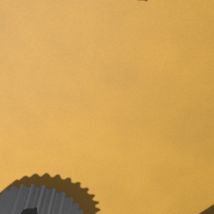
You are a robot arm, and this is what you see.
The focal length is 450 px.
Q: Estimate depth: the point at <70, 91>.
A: Its depth is about 19.0 centimeters.
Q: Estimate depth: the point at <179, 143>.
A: Its depth is about 20.3 centimeters.
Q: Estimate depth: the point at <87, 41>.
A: Its depth is about 17.4 centimeters.
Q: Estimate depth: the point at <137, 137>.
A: Its depth is about 20.3 centimeters.
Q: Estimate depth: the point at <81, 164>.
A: Its depth is about 21.7 centimeters.
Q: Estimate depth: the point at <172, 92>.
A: Its depth is about 18.6 centimeters.
